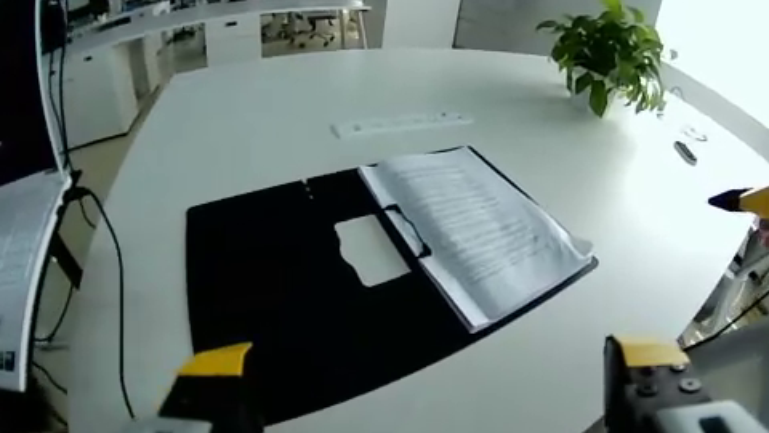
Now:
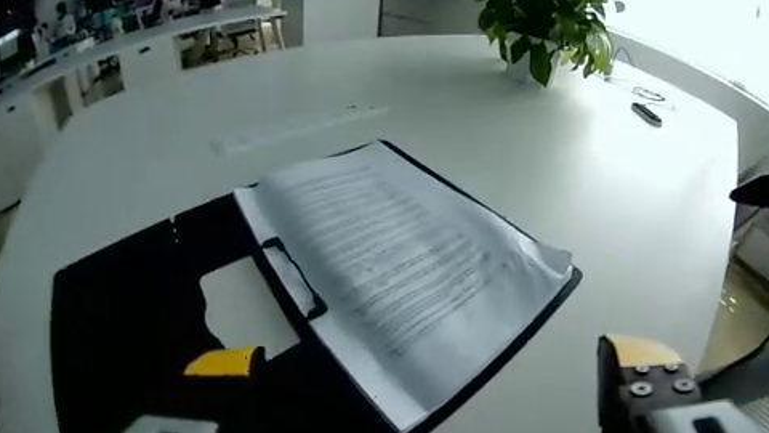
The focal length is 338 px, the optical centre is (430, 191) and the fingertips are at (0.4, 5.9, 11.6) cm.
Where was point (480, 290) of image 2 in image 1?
[529, 256]
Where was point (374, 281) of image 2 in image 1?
[463, 240]
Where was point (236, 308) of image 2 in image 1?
[362, 247]
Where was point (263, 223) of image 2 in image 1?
[384, 193]
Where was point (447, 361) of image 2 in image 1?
[504, 294]
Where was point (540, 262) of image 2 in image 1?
[571, 246]
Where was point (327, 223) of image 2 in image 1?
[433, 199]
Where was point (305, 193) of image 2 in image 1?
[415, 177]
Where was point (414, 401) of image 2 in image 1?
[482, 313]
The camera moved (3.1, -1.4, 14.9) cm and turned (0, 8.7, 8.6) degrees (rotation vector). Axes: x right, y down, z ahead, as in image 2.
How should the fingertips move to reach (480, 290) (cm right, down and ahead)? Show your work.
Same point in image 1: (529, 256)
Lens distortion: small
Corrected for the turn = (529, 256) rotated by (0, -8.7, -8.6) degrees = (484, 243)
Parallax in y = 243 - 290 = -47 px
Pixels from centre = 243 - 191 = 52 px
Depth = (focal length × move down - pixels from centre × move ahead) / parallax = (338 × (-1.4) - 52 × 14.9) / (-47) = (-473.2 - 774.8) / (-47) = -1248 / (-47) = 26.6 cm
Right of the camera ≈ 4.0 cm
Down from the camera ≈ 8.0 cm
From the fingertips = (right, down, depth) - fingertips = (4.0, 8.0, 26.6) - (0.4, 5.9, 11.6) = (3.6, 2.1, 15.0) cm
Would closing now pinch that exact spot? no
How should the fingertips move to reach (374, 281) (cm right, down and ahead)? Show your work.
Same point in image 1: (463, 240)
Lens distortion: small
Corrected for the turn = (463, 240) rotated by (0, -8.7, -8.6) degrees = (419, 238)
Parallax in x = 419 - 374 = 45 px
Pixels from centre = 419 - 430 = -11 px
Depth = (focal length × move right - pixels from centre × move ahead) / parallax = (338 × 3.1 - (-11) × 14.9) / 45 = (1047.8 - (-163.9)) / 45 = 1211.7 / 45 = 26.9 cm
Right of the camera ≈ -4.7 cm
Down from the camera ≈ 7.4 cm
From the fingertips = (right, down, depth) - fingertips = (-4.7, 7.4, 26.9) - (0.4, 5.9, 11.6) = (-5.1, 1.5, 15.3) cm
Would closing now pinch that exact spot? no
